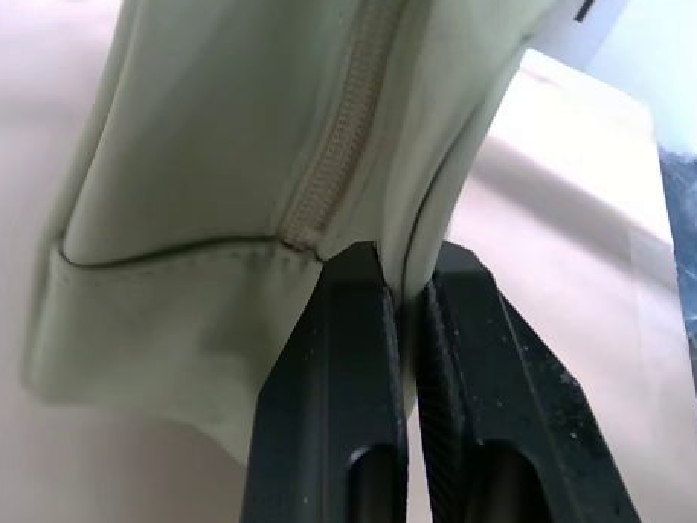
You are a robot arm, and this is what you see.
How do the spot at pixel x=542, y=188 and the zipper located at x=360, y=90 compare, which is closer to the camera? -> Looks like the zipper located at x=360, y=90.
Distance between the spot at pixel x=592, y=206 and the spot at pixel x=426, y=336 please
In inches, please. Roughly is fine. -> ~13 in
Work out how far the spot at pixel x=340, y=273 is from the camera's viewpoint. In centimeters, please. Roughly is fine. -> Estimated at 8 cm.
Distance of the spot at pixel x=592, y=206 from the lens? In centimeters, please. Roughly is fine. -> Close to 37 cm.
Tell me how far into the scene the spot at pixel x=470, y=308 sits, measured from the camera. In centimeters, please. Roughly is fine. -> Estimated at 7 cm.
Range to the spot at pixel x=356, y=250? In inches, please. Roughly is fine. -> Maybe 3 in.
